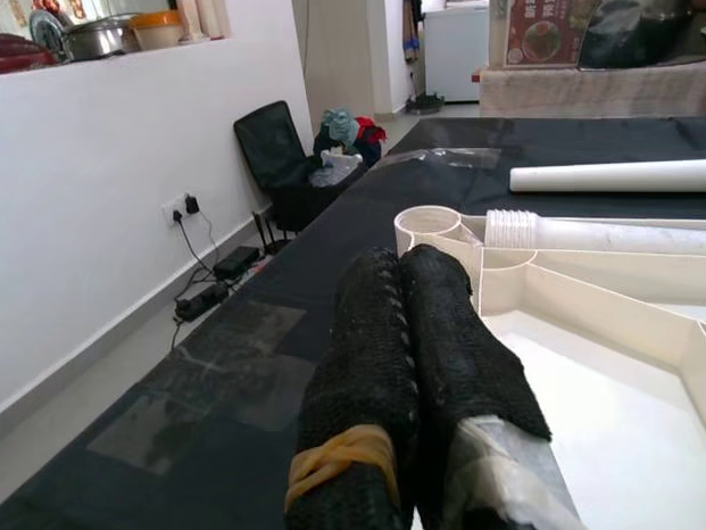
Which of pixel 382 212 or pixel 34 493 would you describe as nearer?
pixel 34 493

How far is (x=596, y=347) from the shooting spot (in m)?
0.251

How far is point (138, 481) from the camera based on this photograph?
0.761 ft

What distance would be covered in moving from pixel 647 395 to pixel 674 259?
0.093 metres

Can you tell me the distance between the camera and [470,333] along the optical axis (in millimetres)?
68

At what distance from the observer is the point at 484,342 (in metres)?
0.067

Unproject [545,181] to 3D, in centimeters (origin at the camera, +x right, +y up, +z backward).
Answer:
(19.2, 8.3, -45.4)

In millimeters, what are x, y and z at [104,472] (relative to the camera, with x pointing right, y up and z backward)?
(-130, -108, -240)

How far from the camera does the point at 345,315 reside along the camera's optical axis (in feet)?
0.246

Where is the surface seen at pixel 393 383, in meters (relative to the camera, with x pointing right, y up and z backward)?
(0.006, -0.016, -0.062)

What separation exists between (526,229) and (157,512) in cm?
26.9

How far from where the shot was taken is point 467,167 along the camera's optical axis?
552 mm

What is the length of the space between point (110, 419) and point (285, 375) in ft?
0.346

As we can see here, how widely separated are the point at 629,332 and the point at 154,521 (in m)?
0.257

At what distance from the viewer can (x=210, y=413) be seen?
0.266 metres

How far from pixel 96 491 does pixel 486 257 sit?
0.259 metres

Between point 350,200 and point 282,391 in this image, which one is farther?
point 350,200

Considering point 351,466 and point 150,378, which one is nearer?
point 351,466

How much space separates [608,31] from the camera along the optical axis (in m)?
1.017

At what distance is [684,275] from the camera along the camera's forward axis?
0.873 feet

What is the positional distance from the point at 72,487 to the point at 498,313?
0.254m

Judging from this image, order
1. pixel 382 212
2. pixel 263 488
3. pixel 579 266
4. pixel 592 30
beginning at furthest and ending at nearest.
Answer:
1. pixel 592 30
2. pixel 382 212
3. pixel 579 266
4. pixel 263 488

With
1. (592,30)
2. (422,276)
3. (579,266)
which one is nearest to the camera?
(422,276)
